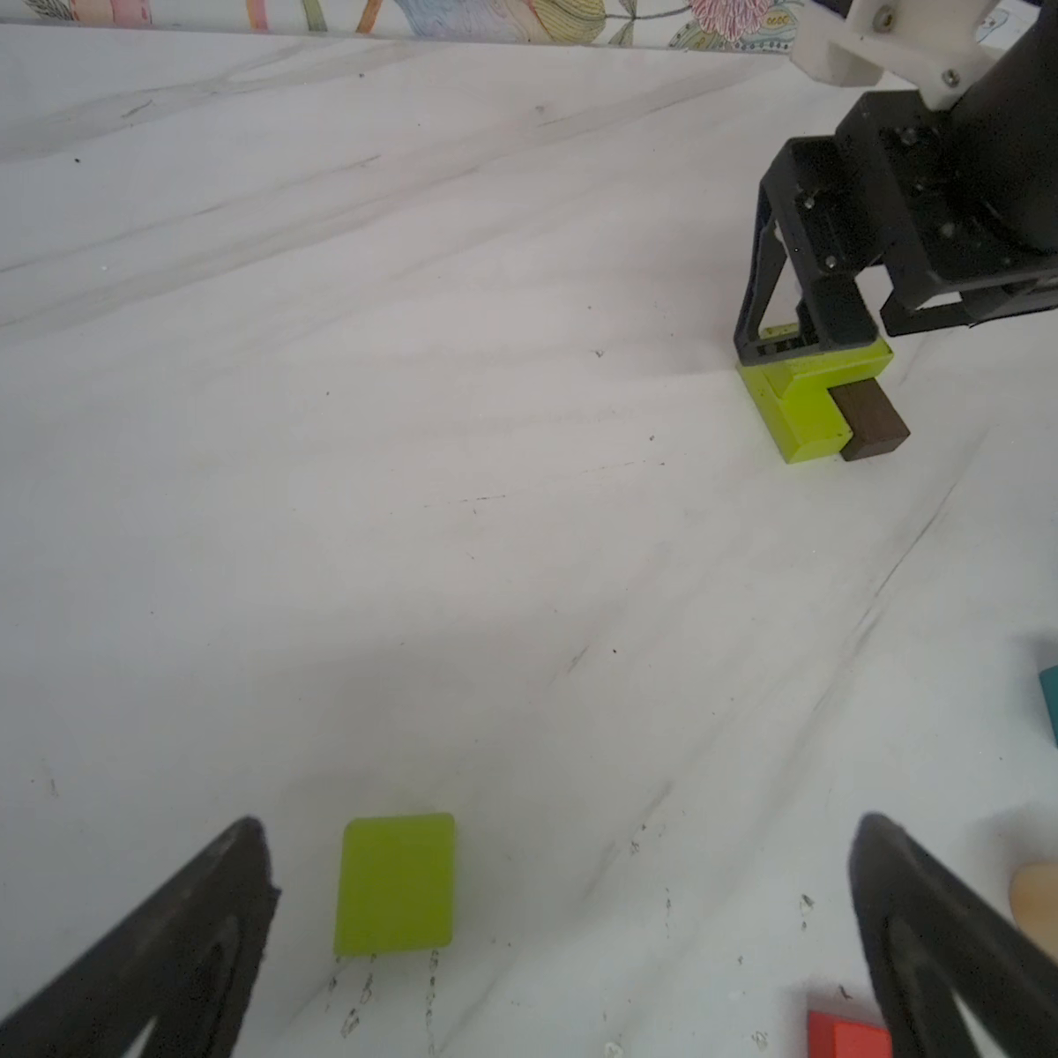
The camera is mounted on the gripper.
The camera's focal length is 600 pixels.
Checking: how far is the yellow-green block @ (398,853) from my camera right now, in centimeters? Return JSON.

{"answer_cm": 16.2}

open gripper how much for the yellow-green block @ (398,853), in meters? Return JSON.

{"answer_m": 0.030}

